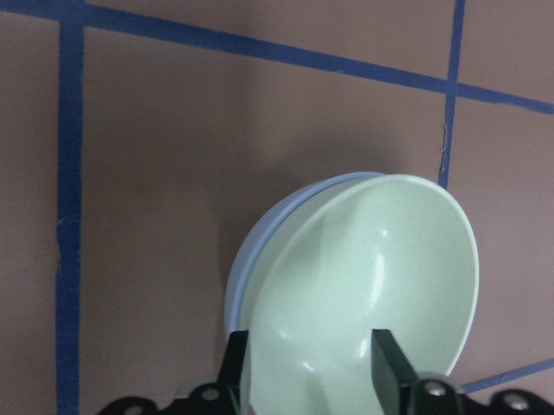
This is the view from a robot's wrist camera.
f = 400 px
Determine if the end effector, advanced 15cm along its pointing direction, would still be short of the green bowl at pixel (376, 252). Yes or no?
No

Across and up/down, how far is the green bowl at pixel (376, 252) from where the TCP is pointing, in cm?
right 4.6 and up 2.1

